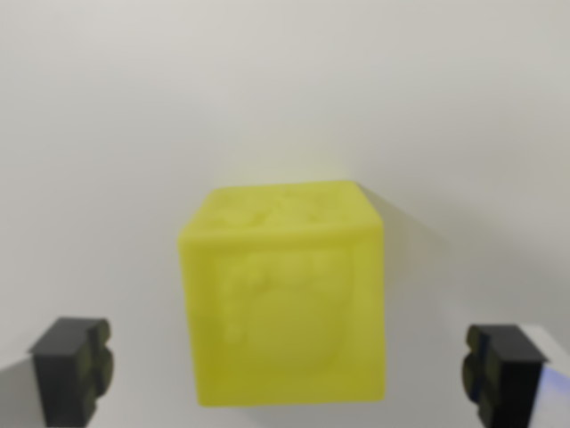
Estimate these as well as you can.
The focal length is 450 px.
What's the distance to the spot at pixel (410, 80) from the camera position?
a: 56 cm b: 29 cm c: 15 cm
c
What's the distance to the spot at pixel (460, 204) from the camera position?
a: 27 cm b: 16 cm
b
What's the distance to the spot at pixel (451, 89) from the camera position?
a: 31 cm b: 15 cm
b
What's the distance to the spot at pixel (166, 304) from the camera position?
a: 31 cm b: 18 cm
b
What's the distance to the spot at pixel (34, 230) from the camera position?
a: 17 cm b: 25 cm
a
